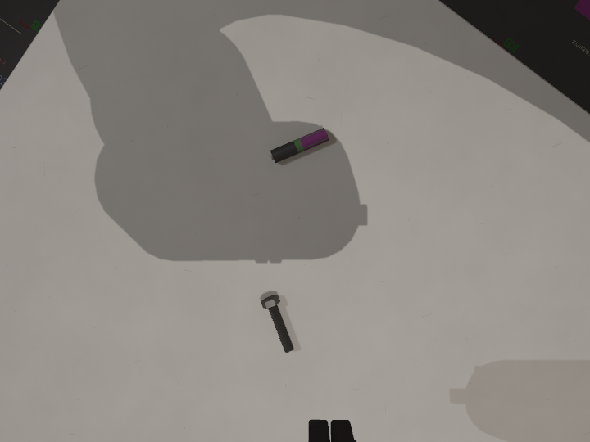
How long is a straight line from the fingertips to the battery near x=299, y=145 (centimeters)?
About 20.0 centimeters from the battery near x=299, y=145.
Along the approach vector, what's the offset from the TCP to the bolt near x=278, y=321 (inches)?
About 6.0 inches, forward only.
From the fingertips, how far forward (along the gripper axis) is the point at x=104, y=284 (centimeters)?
15.8 centimeters from the fingertips.
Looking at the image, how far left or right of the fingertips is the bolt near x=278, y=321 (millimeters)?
Probably 29 millimeters to the left.
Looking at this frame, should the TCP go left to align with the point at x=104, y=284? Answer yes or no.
Yes
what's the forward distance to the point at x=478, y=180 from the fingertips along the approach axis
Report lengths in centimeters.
15.9 centimeters.
